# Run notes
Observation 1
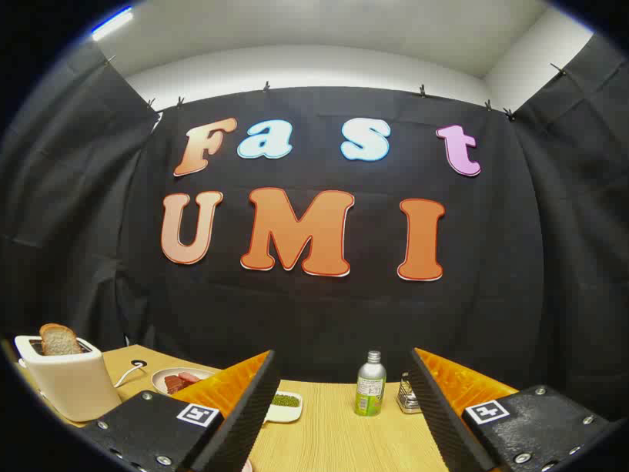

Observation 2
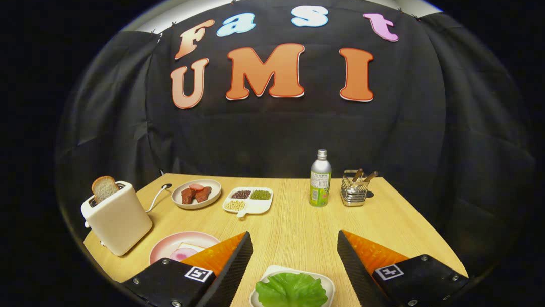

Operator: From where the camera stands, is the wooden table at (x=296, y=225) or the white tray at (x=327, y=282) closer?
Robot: white tray
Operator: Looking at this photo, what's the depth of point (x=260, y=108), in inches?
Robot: 29.3
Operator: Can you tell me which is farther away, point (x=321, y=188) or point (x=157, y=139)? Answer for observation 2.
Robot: point (x=157, y=139)
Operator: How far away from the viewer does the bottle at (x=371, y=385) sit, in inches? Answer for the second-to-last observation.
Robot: 16.4
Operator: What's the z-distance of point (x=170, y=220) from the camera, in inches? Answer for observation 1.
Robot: 38.5
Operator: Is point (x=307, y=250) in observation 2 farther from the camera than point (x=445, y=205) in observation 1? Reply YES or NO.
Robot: NO
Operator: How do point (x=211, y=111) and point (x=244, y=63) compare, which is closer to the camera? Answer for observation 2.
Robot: point (x=244, y=63)
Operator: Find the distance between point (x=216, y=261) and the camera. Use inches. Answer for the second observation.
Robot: 3.2
